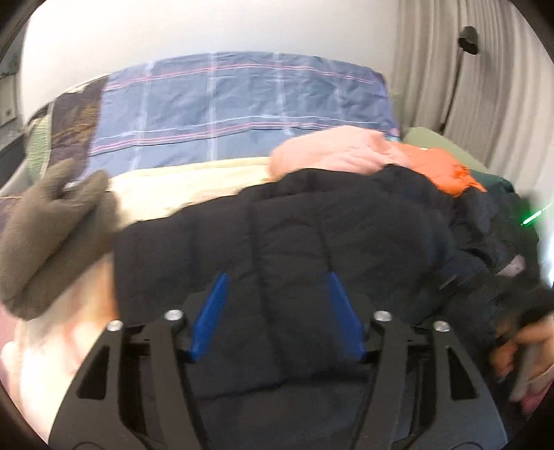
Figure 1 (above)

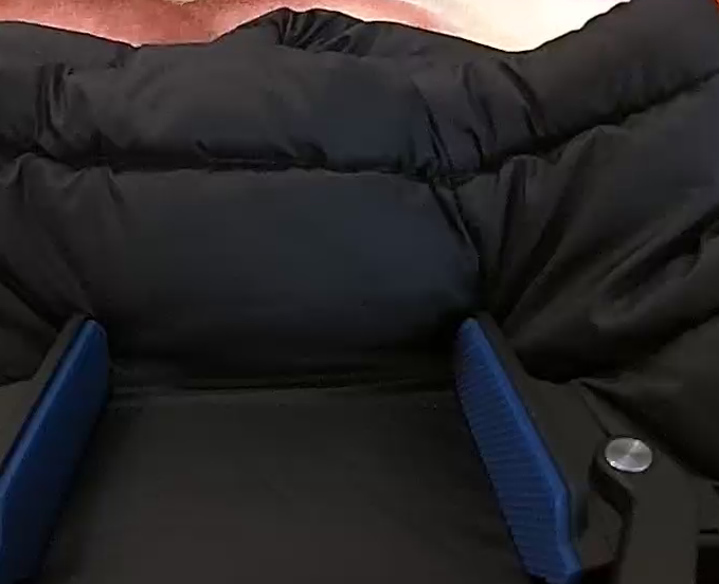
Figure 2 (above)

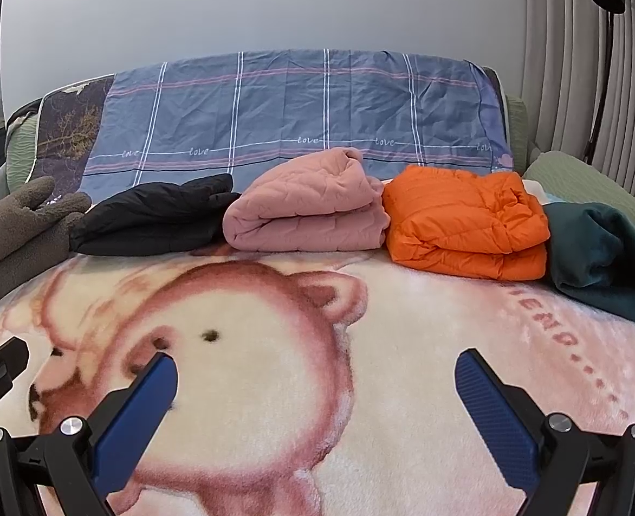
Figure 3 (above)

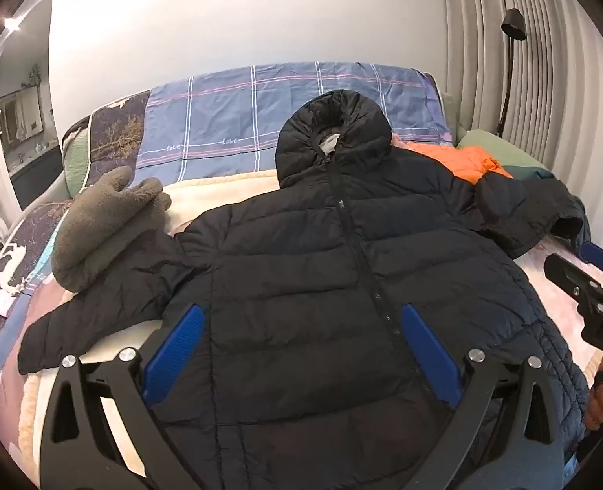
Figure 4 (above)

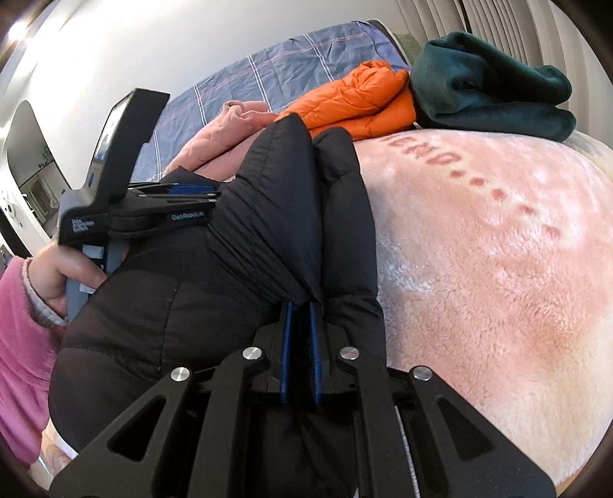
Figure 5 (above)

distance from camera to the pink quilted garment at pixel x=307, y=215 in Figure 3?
44.9cm.
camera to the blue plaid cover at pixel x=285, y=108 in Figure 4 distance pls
95.1cm.
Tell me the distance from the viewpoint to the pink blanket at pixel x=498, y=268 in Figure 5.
9.1cm.
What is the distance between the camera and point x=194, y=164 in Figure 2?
11.5cm.
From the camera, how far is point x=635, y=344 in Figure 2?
11.0cm.
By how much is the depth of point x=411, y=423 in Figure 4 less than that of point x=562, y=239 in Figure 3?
21.1cm.
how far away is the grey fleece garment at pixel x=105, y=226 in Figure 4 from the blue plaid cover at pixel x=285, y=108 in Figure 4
90.6cm.
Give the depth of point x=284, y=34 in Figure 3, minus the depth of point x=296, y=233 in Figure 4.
76.8cm.
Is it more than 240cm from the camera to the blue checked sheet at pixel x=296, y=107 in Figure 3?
No.
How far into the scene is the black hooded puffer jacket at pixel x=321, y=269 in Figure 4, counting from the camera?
31.1cm.
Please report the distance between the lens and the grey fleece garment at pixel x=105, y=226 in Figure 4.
30.0cm.
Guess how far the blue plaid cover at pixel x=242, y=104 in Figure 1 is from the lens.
81.8cm.
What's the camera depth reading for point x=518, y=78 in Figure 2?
11.8cm.
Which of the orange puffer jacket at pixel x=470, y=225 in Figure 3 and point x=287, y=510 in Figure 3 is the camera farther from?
The orange puffer jacket at pixel x=470, y=225 in Figure 3.
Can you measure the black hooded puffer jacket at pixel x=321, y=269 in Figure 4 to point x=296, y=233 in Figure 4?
6.9cm.
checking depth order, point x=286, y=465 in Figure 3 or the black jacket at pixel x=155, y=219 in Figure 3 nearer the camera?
Point x=286, y=465 in Figure 3.
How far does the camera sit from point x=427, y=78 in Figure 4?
96.7cm.
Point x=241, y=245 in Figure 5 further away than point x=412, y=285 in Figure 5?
No.
